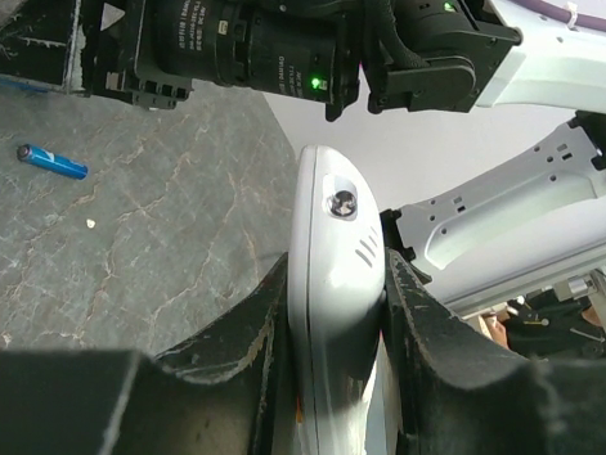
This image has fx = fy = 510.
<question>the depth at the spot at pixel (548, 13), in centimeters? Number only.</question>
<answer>29.6</answer>
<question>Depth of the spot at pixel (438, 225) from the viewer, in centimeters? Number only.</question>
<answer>47.6</answer>
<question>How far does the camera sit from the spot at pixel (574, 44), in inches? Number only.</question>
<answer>11.4</answer>
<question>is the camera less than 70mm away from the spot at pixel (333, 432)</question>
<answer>No.</answer>
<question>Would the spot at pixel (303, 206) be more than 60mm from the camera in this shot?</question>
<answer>Yes.</answer>
